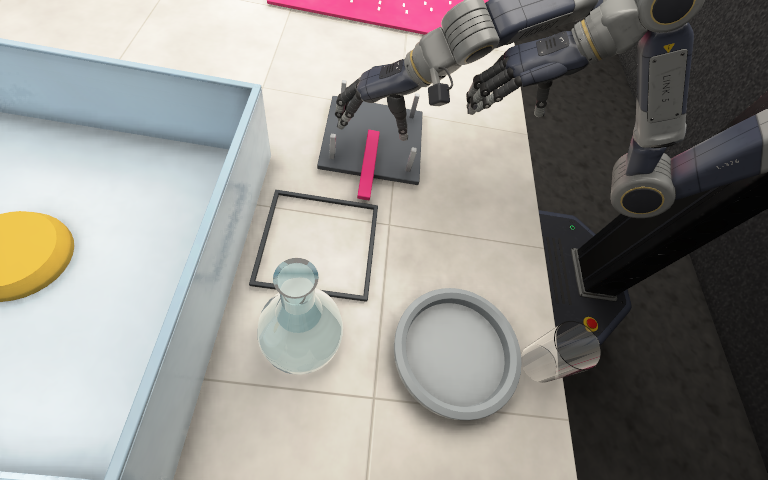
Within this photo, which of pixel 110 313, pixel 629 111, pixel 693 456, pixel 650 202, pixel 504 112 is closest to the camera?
pixel 110 313

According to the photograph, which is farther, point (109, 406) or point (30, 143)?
point (30, 143)

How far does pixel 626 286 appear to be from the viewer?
123.3 cm

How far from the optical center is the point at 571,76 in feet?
7.676

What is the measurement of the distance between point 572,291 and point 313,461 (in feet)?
3.495

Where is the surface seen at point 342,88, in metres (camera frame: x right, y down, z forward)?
(-0.084, -0.307, 0.800)

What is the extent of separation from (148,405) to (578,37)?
2.179 ft

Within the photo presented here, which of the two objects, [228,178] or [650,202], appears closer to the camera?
[228,178]

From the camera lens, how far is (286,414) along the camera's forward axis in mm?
545

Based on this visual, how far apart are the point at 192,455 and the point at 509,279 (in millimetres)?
551

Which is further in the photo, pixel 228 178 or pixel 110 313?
pixel 110 313

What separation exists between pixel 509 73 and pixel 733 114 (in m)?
1.732

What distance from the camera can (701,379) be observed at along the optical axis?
4.891 feet

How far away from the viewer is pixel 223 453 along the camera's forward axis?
512 millimetres

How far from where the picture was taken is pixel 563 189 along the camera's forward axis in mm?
1872

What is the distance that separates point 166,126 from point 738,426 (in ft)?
6.597

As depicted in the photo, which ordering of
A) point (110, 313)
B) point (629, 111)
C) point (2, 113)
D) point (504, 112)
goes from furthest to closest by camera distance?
point (629, 111) → point (504, 112) → point (2, 113) → point (110, 313)

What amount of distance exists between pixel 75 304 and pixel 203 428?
0.260m

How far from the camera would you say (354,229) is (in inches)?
27.93

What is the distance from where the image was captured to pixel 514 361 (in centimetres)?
60.3

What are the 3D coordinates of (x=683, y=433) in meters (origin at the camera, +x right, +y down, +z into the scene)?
(1.045, 0.675, 1.378)

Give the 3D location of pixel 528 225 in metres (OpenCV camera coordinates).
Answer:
(0.283, -0.028, 0.774)

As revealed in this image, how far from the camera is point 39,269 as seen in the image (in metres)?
0.556
